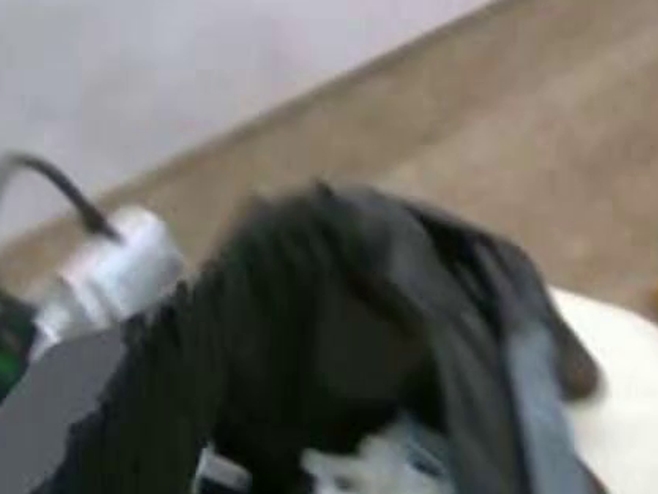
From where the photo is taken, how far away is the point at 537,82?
958 mm

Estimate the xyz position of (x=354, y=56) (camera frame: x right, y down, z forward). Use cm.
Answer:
(3.7, -18.0, 99.8)

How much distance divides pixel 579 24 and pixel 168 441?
3.292 ft

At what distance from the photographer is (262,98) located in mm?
976

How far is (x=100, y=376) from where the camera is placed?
0.318ft

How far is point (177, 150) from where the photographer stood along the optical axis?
966 millimetres

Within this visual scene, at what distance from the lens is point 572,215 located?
0.818 meters

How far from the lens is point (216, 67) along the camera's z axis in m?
0.937

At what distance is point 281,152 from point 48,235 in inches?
10.38

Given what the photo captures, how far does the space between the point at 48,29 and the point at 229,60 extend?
0.184m

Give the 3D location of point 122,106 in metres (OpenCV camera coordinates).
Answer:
(-0.217, -0.114, 0.919)

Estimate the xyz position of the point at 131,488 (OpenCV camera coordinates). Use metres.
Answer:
(-0.022, 0.021, 0.096)

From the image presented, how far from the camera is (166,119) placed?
0.944 meters

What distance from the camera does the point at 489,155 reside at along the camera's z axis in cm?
90.0

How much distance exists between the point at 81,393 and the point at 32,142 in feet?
2.830

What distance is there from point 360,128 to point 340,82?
0.215 feet

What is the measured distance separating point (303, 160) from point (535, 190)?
0.921 feet

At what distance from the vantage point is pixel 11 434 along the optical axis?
93 millimetres
